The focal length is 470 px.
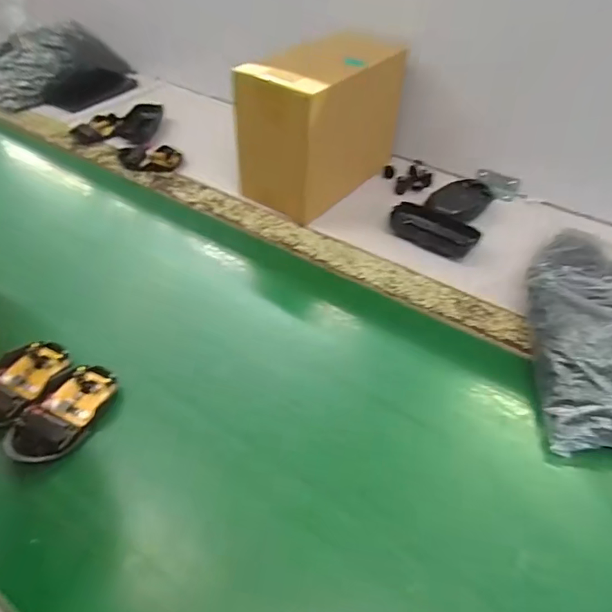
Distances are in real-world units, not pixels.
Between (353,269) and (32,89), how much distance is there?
0.683 m

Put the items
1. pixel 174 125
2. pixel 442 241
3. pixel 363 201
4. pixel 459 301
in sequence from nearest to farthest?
pixel 459 301 → pixel 442 241 → pixel 363 201 → pixel 174 125

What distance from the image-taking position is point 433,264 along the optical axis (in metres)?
0.554

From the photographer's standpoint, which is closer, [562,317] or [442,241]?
[562,317]

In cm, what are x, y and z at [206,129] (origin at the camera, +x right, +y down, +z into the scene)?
(-17.9, -31.6, 84.2)

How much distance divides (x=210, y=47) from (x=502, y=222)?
963 millimetres

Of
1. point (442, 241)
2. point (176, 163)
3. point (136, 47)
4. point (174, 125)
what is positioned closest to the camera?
point (442, 241)

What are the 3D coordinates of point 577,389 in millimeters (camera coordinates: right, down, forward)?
(227, 70, 392)

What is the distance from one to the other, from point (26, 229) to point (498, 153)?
64.4 cm

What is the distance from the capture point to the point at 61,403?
403 mm

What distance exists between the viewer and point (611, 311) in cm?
42.5

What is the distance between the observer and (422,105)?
695 mm

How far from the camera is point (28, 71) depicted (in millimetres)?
854

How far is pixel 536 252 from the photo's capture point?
0.553 m

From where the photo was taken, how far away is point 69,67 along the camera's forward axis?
892mm

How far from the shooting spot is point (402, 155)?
2.411 ft

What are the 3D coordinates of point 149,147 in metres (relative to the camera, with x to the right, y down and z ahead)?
(-0.238, -0.241, 0.716)

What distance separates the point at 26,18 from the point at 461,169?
866 mm

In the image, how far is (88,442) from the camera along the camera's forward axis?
1.275 feet

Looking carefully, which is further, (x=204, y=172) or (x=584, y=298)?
(x=204, y=172)

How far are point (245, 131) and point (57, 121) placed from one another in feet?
1.488

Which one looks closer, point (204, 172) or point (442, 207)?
point (442, 207)

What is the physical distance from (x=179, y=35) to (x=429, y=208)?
0.892 metres
